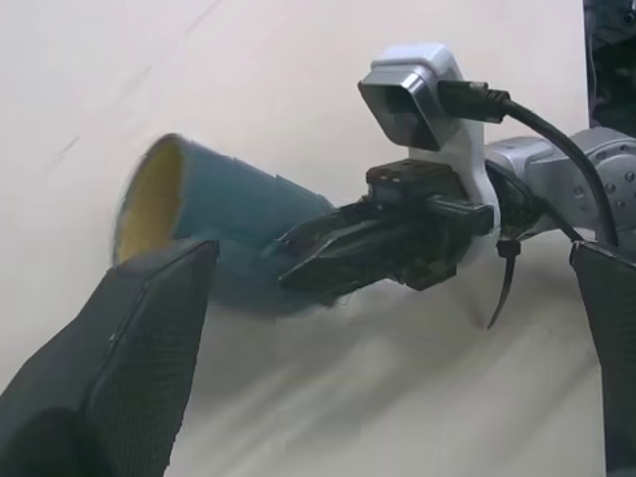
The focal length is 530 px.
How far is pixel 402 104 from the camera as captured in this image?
225 mm

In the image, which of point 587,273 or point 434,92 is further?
point 434,92

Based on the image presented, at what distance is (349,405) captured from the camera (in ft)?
0.961

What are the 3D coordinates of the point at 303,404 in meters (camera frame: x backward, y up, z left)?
(-0.294, -0.092, 0.008)

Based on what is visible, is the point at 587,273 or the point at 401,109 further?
the point at 401,109

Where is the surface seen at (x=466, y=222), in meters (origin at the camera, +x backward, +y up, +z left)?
(-0.244, 0.008, -0.071)

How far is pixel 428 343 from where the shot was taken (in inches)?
12.45

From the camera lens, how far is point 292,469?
27.3 centimetres

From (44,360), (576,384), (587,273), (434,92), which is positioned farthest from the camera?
(576,384)

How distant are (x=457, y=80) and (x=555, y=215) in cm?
11.3

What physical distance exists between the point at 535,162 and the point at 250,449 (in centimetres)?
21.7

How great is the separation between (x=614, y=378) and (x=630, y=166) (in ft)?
0.800

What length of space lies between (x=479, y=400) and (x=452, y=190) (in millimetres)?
127

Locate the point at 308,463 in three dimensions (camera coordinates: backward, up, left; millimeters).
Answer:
(-275, -116, 4)

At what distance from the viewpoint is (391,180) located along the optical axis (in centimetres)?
25.1

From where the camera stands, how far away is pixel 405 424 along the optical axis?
287 mm

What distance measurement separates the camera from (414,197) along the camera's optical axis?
248 millimetres

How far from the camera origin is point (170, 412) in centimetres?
8.1

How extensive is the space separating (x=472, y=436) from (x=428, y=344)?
0.058 m

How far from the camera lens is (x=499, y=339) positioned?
0.320m

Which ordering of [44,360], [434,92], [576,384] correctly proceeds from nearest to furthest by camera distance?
[44,360]
[434,92]
[576,384]

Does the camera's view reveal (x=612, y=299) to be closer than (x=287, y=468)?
Yes

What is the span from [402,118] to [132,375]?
192mm
